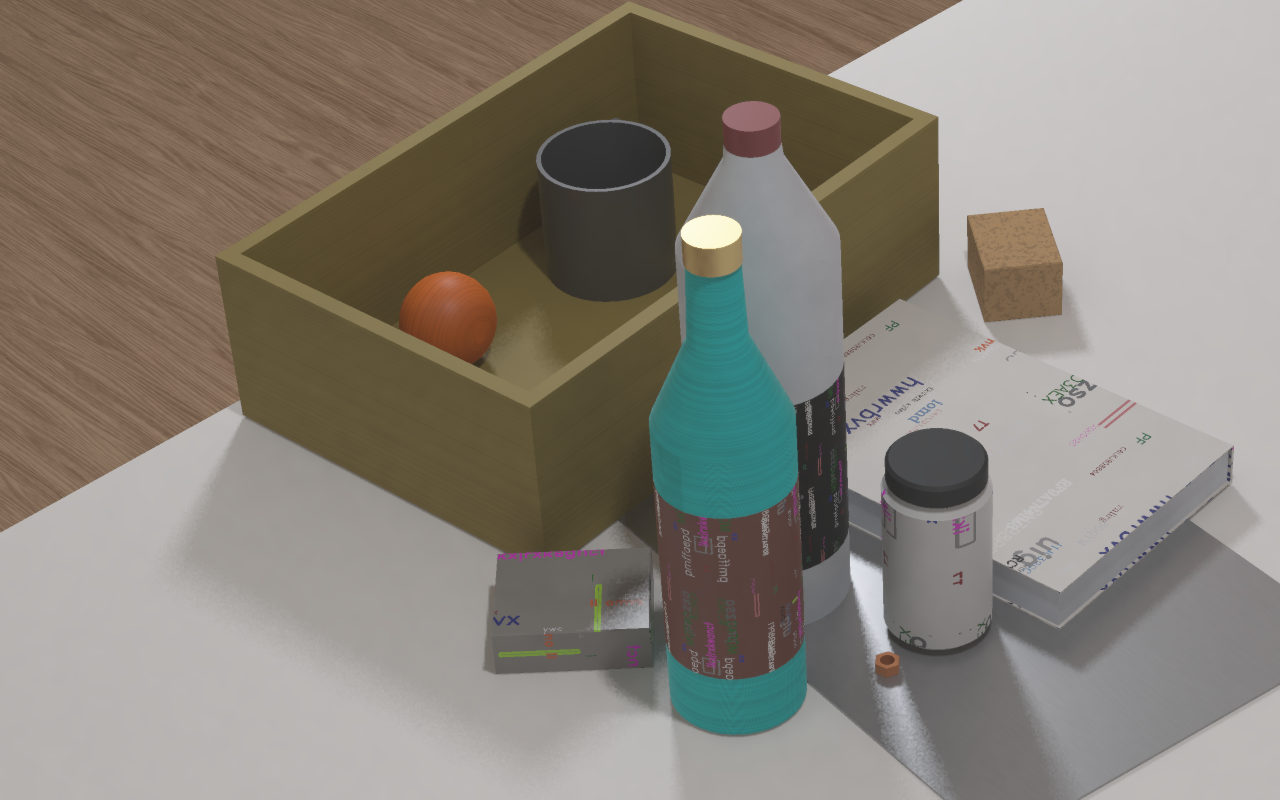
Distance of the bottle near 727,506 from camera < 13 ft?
yes

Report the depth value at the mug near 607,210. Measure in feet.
6.4 ft

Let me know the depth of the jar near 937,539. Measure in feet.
5.4 ft

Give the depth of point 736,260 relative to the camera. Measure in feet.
5.0 ft

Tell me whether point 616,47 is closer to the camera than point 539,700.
no

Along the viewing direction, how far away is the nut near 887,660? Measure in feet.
5.6 ft

